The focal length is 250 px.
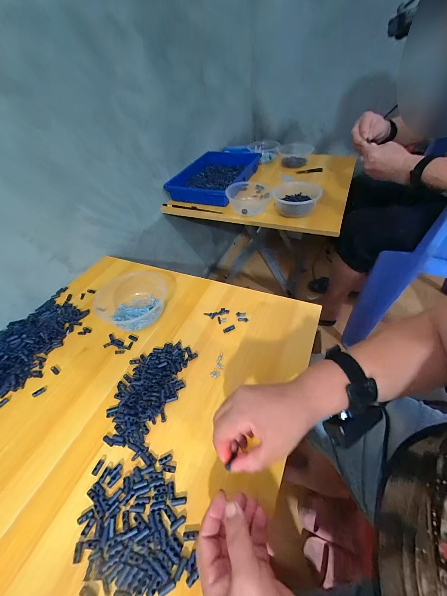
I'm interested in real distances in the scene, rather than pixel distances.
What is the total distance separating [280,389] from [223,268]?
1024 millimetres

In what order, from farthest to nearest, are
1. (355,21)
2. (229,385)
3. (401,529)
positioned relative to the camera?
(355,21), (229,385), (401,529)

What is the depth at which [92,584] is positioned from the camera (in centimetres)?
26.3

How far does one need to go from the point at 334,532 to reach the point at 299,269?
854 mm

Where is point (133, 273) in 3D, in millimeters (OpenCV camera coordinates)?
(-190, -51, 531)

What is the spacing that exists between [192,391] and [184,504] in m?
0.139

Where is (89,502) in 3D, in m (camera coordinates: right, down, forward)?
(-0.165, 0.252, 0.311)

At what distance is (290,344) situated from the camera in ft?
1.458

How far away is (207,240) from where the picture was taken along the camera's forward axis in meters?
1.169

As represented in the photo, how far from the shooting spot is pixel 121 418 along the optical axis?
0.375 m

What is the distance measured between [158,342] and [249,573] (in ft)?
1.087

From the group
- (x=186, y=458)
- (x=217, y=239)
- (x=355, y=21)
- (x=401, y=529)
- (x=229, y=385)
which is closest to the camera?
(x=401, y=529)

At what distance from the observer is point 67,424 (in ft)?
1.250

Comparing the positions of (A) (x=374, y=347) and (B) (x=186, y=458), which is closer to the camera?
(A) (x=374, y=347)

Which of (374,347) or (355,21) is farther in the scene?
(355,21)

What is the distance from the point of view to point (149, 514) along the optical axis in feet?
0.977

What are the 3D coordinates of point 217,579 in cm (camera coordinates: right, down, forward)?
(-0.5, 24.0, 21.5)

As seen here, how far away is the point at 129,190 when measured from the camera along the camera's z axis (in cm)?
70.6

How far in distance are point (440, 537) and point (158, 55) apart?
1.082 meters

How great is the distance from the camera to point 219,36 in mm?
600

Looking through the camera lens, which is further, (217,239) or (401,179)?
(217,239)

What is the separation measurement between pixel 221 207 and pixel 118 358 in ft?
1.753

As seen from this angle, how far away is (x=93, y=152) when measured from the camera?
58.7 centimetres
